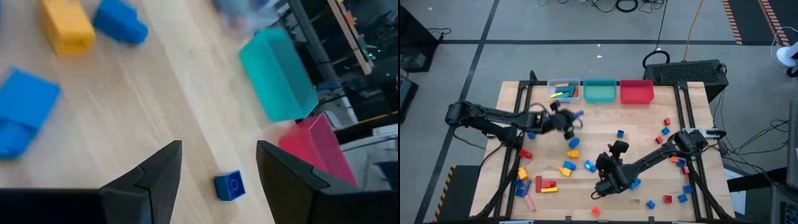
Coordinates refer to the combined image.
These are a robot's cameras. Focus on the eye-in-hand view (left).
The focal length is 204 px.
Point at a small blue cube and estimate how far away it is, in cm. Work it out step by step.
Position in the image: (228, 186)
Endpoints: (215, 190), (243, 183)
Size in pixels = sqrt((243 - 215)^2 + (190 - 183)^2) = 29 px
Real size: about 3.8 cm
Depth = focal length * real size / size in pixels = 204 * 3.8 / 29 = 26.7 cm
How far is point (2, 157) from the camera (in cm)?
14.2
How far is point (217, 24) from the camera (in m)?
0.40
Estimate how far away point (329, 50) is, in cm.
232.4
